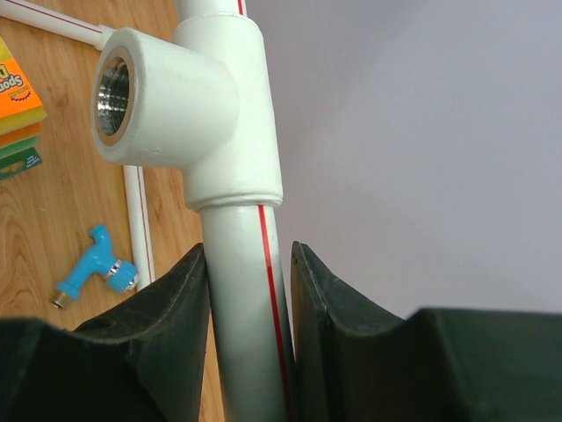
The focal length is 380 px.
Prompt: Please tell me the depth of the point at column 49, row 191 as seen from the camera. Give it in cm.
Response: 43.0 cm

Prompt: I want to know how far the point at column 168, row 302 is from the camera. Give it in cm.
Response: 8.8 cm

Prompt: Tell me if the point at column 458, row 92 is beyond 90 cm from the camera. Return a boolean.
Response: false

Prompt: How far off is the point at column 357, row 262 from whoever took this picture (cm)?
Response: 56.6 cm

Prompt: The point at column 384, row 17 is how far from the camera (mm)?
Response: 493 mm

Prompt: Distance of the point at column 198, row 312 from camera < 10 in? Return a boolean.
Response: true

